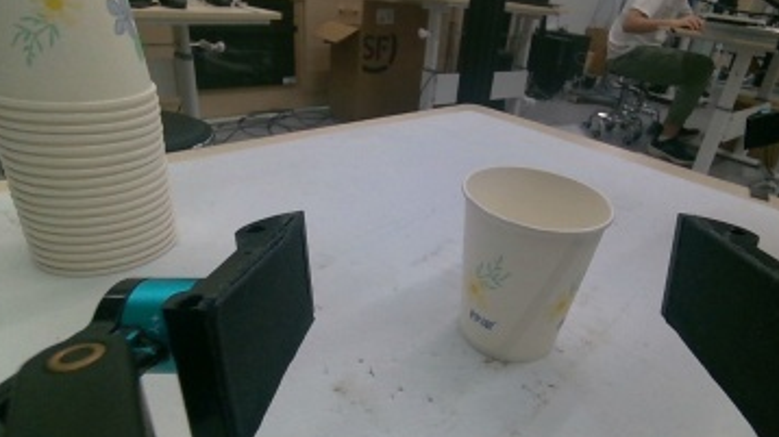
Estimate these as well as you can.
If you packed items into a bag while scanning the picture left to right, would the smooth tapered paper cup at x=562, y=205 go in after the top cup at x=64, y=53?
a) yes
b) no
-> a
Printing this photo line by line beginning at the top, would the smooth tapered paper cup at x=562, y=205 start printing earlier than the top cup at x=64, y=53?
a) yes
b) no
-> b
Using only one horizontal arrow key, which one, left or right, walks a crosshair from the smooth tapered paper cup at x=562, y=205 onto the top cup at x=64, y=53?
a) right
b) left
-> b
